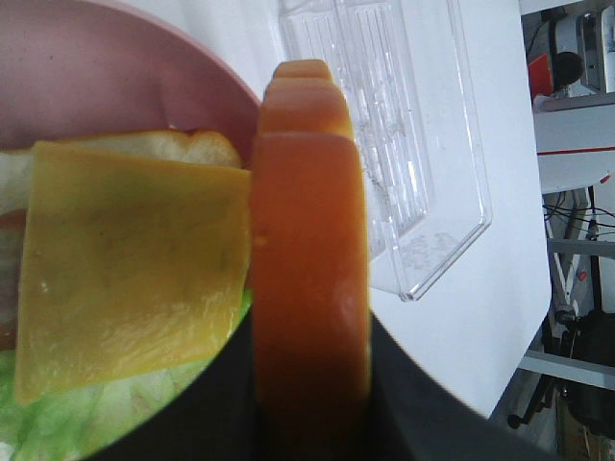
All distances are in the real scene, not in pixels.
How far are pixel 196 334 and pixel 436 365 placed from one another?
294 millimetres

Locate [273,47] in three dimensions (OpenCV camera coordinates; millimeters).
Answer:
(-18, -92, 269)

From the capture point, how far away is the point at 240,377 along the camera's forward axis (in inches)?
3.22

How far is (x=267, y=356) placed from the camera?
70mm

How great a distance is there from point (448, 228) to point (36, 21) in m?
0.30

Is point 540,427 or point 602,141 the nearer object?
point 602,141

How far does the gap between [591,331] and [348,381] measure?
283.2 cm

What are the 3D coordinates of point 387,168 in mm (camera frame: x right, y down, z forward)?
(61, -31, 355)

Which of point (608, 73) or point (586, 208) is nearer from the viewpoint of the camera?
point (608, 73)

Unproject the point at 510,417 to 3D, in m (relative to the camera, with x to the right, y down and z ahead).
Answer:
(1.071, 1.087, 2.503)

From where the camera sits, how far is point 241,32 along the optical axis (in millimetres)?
252

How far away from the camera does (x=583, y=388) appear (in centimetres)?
218.1

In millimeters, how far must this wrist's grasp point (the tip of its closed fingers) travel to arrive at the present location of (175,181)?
86

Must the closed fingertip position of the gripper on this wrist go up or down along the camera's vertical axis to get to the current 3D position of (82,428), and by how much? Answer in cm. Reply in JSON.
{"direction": "down", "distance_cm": 4.4}

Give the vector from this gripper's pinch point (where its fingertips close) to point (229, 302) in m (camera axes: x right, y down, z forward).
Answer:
(-0.032, 0.007, 0.075)

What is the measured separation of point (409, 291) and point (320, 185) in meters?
0.23

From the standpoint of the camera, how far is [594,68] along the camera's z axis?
2899 mm

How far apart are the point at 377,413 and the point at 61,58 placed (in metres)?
0.17

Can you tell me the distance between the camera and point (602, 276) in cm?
344.1

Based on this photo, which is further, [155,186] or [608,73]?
[608,73]

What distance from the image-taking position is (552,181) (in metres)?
1.77

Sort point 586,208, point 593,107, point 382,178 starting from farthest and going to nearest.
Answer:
point 586,208 > point 593,107 > point 382,178

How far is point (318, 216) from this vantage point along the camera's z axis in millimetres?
68

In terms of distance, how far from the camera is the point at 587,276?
10.843 feet

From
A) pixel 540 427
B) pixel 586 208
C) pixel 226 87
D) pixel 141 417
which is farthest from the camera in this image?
pixel 586 208

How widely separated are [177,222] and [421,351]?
0.28 metres

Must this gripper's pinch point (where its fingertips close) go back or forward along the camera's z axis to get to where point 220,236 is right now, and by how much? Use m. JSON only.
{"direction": "forward", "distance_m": 0.073}
